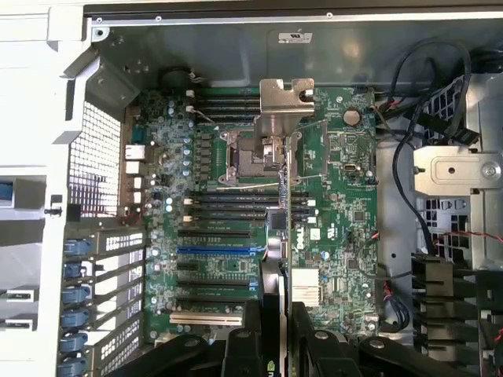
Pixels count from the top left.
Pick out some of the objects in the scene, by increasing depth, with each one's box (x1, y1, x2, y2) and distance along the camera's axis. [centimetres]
- black cable: [392, 96, 435, 255]; 32.7 cm
- black cable: [157, 66, 197, 89]; 35.8 cm
- green computer motherboard: [134, 87, 377, 342]; 37.7 cm
- black cable: [376, 127, 424, 139]; 38.5 cm

